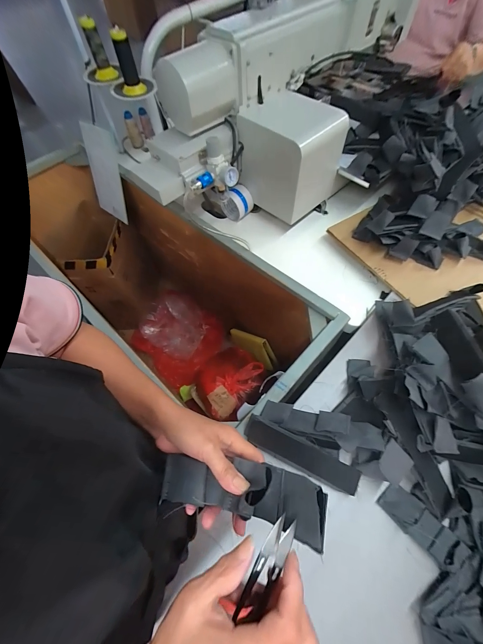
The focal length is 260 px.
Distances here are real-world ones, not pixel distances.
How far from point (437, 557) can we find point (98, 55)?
59.49 inches

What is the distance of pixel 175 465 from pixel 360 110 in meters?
1.088

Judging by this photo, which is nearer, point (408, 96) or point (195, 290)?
point (408, 96)

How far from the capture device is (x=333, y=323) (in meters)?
0.594

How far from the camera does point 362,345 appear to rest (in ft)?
1.836

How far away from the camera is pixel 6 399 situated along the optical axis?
0.165 meters

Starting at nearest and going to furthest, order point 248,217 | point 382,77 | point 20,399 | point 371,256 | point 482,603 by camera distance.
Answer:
point 20,399, point 482,603, point 371,256, point 248,217, point 382,77

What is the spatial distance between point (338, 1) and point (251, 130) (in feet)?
1.522

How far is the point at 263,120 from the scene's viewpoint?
0.700m

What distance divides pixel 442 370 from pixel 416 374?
4.0cm

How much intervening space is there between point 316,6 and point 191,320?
48.33 inches

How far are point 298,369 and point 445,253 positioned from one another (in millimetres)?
475

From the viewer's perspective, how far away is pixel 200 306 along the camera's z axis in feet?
4.885

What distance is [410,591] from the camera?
380 millimetres

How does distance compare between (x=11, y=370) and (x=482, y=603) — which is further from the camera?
(x=482, y=603)

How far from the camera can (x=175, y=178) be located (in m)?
0.701

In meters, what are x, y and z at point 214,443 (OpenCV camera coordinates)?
(-0.027, 0.121, 0.263)

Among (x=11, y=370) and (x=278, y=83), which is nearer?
(x=11, y=370)

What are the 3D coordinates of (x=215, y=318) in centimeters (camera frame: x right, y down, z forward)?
(-14.5, -1.9, 145.9)

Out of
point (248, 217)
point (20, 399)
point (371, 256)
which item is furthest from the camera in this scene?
point (248, 217)

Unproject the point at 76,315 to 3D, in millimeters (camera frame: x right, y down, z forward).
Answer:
(-193, -7, 310)

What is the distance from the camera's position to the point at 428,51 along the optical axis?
3.441 ft

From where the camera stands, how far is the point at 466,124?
907 millimetres
